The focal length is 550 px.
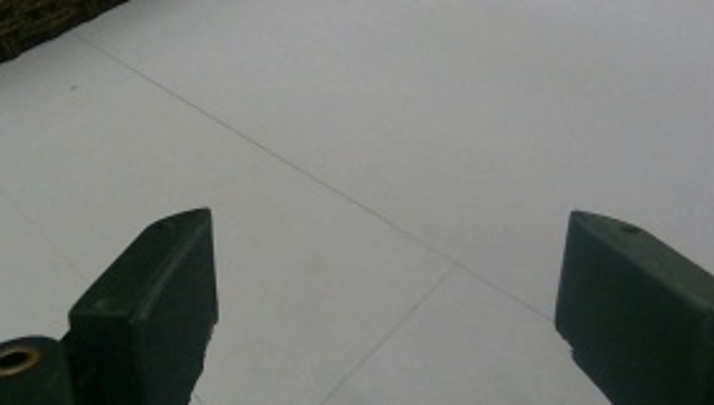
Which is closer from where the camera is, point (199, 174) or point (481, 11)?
point (199, 174)

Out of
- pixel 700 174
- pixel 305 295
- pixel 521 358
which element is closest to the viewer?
pixel 521 358

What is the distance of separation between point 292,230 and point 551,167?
10.7cm

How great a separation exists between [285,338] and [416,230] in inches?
2.50

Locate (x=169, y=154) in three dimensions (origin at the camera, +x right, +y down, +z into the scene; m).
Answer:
(-0.084, -0.021, 0.244)

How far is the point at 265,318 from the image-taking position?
18.1 cm

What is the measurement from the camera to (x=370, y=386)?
0.534 ft

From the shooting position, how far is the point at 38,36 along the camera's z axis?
31.8 cm

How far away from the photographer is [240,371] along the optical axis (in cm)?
16.8

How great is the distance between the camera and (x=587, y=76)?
26.4 cm

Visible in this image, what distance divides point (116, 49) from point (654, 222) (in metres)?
0.286

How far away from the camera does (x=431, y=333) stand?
17.4 centimetres

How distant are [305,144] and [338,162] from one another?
0.019 meters

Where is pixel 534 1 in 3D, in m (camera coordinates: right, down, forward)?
(0.100, -0.114, 0.316)

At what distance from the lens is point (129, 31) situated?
0.326 metres

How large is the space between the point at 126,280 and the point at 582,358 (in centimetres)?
7.8

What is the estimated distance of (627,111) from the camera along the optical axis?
244mm

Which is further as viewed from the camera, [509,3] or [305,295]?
[509,3]

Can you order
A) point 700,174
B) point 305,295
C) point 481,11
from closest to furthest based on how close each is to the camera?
1. point 305,295
2. point 700,174
3. point 481,11

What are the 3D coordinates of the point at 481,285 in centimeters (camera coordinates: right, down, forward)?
(4.2, 2.8, 18.6)

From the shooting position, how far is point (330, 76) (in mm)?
277
